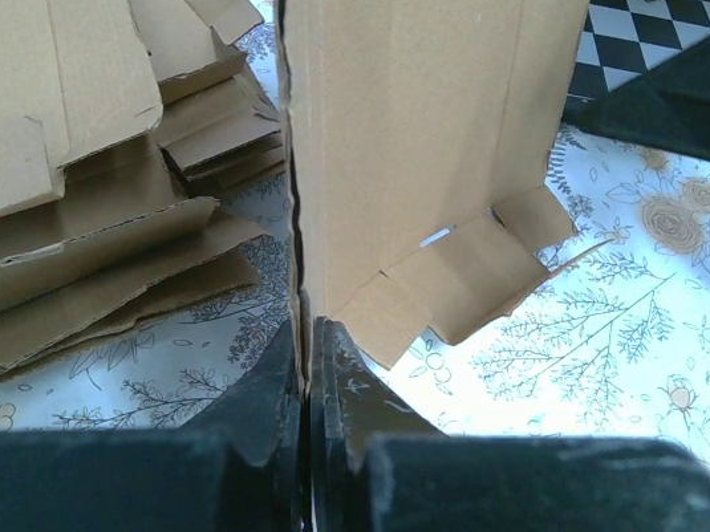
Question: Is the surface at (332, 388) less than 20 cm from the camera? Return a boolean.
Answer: True

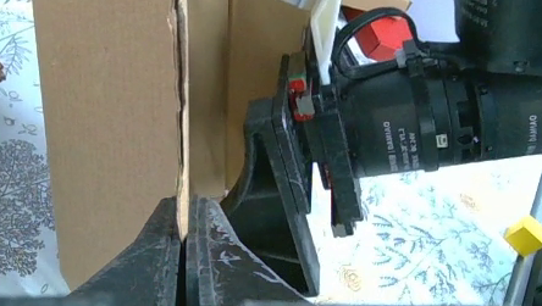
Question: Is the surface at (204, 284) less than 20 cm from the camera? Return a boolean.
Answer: True

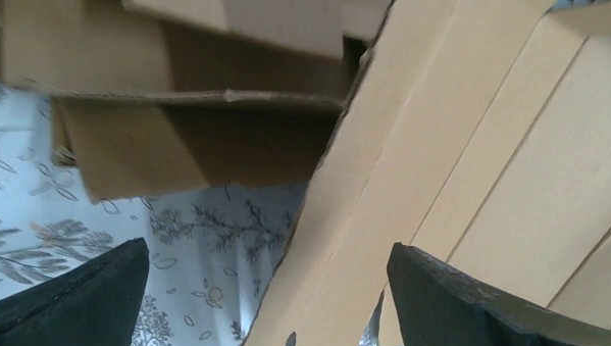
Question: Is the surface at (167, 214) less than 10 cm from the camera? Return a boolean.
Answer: False

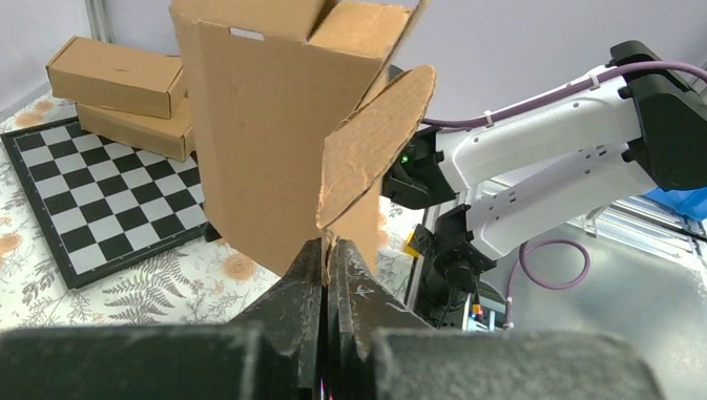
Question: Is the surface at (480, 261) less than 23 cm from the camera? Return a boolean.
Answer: False

